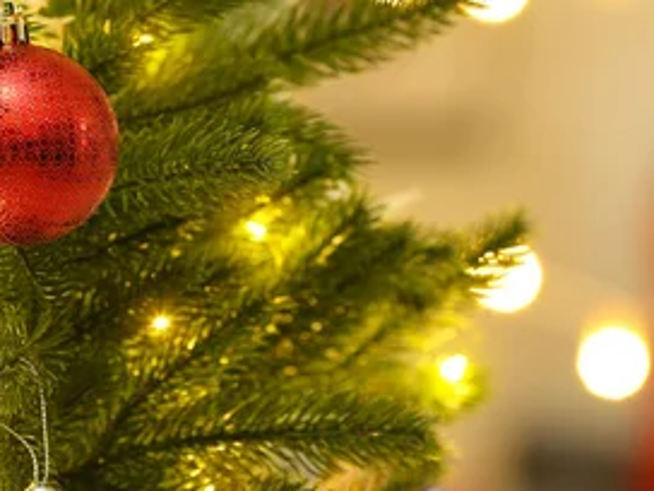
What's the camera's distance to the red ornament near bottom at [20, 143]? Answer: From the lens, the red ornament near bottom at [20, 143] is about 727 millimeters away.
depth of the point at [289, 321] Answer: The distance between the lens and the point at [289, 321] is 894 millimeters.
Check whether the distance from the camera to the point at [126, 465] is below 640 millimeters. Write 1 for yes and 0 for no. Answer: 0
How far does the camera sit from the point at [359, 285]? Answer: The depth of the point at [359, 285] is 905 millimeters.
